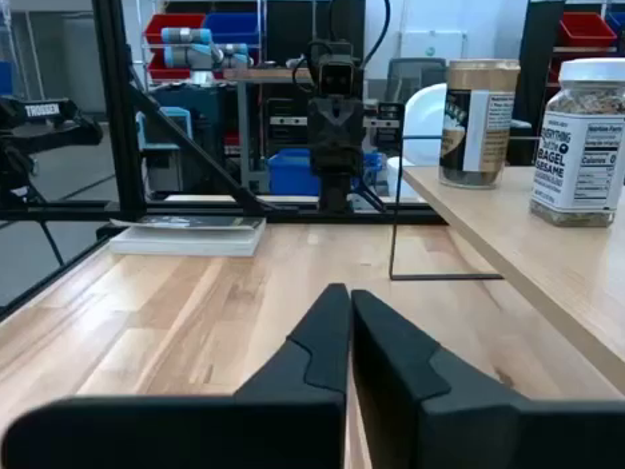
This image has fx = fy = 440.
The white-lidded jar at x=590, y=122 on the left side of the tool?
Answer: no
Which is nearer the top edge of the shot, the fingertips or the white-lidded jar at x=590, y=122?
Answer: the white-lidded jar at x=590, y=122
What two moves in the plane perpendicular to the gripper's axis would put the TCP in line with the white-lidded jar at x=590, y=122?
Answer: right 6.5 inches, up 1.0 inches
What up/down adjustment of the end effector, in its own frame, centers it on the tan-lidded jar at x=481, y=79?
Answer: up 1.9 inches
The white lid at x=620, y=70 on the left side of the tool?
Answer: no
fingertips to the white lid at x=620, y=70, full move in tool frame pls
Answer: right 6.9 inches, up 2.2 inches, forward 7.1 inches
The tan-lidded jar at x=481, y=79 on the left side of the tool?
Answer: no
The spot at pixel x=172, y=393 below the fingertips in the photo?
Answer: yes
